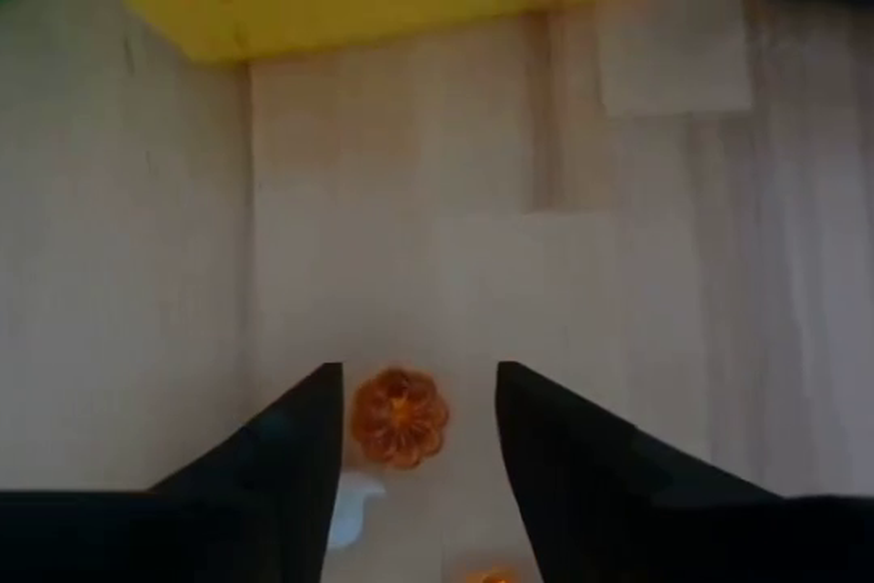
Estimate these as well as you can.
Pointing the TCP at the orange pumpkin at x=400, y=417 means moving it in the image down.
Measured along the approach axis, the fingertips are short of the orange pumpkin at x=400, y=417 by 0.012 m.
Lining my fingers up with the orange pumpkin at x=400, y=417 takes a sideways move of 0.002 m to the left.
